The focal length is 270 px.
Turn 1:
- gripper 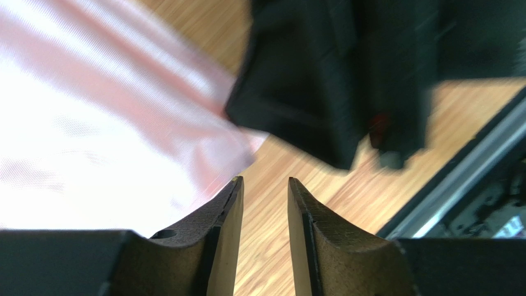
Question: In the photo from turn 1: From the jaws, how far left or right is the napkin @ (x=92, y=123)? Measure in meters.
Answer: left: 0.102 m

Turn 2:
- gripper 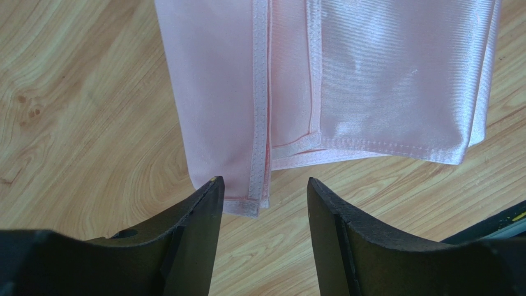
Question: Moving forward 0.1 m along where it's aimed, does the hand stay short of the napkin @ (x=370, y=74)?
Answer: no

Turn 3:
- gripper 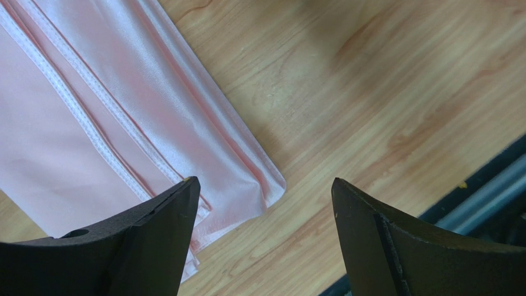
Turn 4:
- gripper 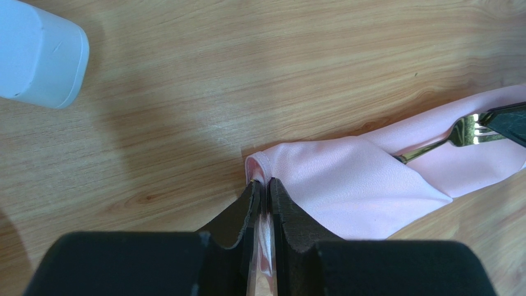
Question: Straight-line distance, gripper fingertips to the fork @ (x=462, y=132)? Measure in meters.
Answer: 0.163 m

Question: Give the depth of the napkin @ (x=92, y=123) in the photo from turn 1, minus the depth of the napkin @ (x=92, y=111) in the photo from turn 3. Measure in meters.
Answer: -0.034 m

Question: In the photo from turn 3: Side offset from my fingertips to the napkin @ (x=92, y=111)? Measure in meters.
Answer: left: 0.125 m

